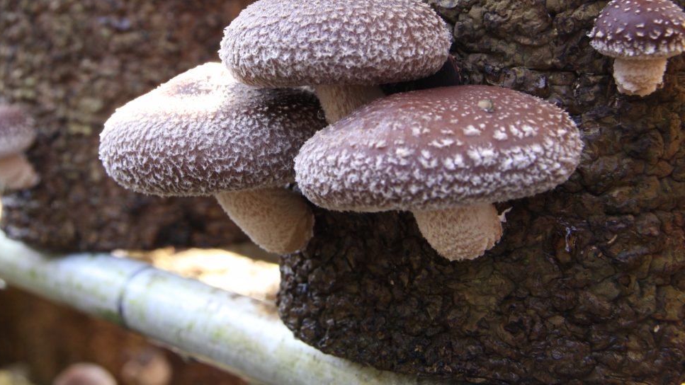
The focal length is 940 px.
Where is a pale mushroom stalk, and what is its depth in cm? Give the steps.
Location: (270, 217)
Edge pixels: (216, 194), (312, 234)
Size in the image = √((312 - 216)² + (234 - 194)²) = 104 px
True size ≈ 2.7 cm
Distance = focal length · true size / size in the image = 940 · 2.7 / 104 = 24.4 cm
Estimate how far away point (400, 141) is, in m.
0.18
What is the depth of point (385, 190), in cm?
18.1
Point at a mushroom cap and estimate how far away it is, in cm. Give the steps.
Location: (438, 150)
Edge pixels: (295, 168), (579, 134)
Size in the image = √((579 - 295)² + (168 - 134)²) = 286 px
True size ≈ 5.6 cm
Distance = focal length · true size / size in the image = 940 · 5.6 / 286 = 18.4 cm
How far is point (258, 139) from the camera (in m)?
0.21
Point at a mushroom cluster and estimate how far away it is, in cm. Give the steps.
Location: (362, 136)
Edge pixels: (117, 109), (579, 139)
Size in the image = √((579 - 117)² + (139 - 109)²) = 463 px
True size ≈ 9.8 cm
Distance = focal length · true size / size in the image = 940 · 9.8 / 463 = 19.9 cm
